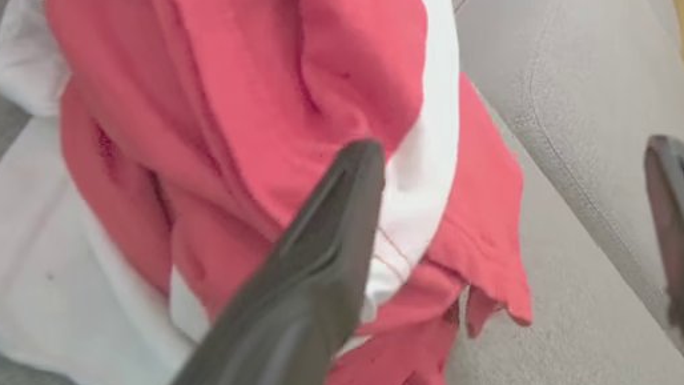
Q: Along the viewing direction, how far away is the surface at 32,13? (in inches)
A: ~7.6in
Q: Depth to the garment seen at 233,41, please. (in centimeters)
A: ~15.7cm
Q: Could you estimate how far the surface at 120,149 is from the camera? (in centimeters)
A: ~18.2cm
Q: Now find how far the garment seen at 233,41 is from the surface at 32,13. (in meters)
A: ~0.067m
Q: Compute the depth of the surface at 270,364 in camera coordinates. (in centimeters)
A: ~7.5cm
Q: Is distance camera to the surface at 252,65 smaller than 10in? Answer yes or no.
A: yes
